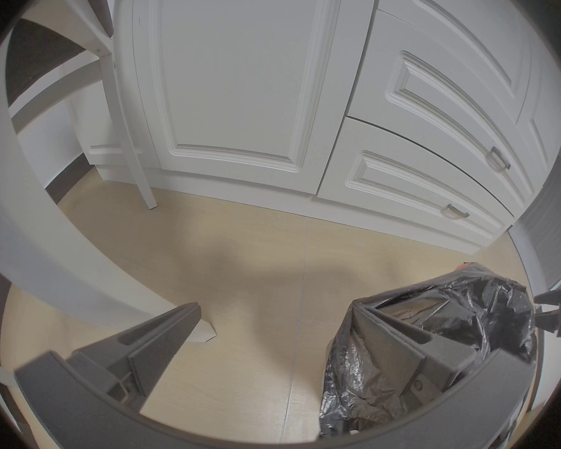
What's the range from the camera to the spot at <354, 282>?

Measured from the camera, the spot at <354, 282> is 33.3 centimetres away.

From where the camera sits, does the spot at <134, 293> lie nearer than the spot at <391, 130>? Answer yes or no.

Yes

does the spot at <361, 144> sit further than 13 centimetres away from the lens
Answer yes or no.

Yes

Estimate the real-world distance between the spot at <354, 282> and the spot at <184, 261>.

The distance separating the spot at <354, 282> and the spot at <184, 261> is roughly 37.2 centimetres.

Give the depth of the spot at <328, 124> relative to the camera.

The distance between the camera and the spot at <328, 124> comes out to 24.3 centimetres.

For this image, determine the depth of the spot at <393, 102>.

The depth of the spot at <393, 102> is 19.1 centimetres.

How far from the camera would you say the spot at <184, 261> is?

Seen from the camera, the spot at <184, 261> lies at a depth of 30.7 centimetres.

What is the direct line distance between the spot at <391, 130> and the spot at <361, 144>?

Taking depth into account, the spot at <391, 130> and the spot at <361, 144> are 5.9 centimetres apart.

